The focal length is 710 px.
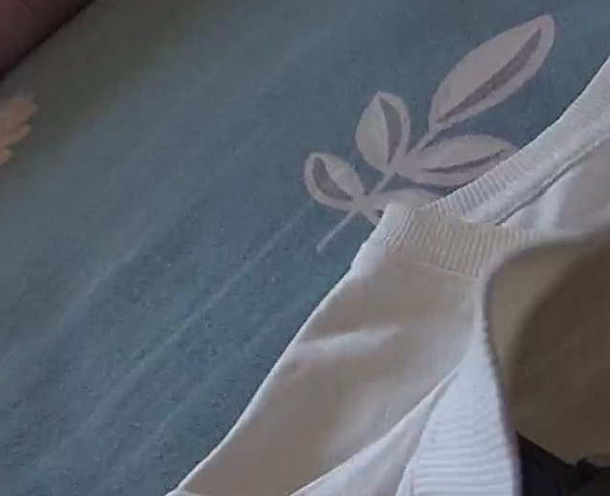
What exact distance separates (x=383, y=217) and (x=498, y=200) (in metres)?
0.04

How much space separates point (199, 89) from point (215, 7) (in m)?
0.10

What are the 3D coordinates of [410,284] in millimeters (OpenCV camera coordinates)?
(30, 11, 202)

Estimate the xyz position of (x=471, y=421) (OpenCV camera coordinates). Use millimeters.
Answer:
(32, 33, 130)

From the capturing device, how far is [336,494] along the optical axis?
0.17 metres

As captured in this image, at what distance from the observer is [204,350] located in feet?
0.79

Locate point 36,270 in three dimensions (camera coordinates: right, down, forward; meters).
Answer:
(-0.132, 0.011, 0.331)

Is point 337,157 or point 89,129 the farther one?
point 89,129

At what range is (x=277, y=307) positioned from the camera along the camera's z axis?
235 mm

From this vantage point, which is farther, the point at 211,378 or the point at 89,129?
the point at 89,129

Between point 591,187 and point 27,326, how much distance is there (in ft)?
0.80

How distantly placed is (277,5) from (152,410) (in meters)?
0.25

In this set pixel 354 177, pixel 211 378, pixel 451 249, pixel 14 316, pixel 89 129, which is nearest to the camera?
pixel 451 249

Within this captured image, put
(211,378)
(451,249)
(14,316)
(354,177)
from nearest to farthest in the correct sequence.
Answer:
(451,249)
(211,378)
(354,177)
(14,316)

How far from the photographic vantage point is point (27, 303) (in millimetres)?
316

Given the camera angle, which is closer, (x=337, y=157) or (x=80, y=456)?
(x=80, y=456)

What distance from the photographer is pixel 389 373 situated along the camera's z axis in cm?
19.1

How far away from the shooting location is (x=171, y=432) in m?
0.22

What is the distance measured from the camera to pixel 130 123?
383 millimetres

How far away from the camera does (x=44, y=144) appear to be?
43.2 cm

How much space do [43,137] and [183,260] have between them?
0.22 m

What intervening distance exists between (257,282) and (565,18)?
0.15 meters

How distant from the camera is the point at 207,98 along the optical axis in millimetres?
355
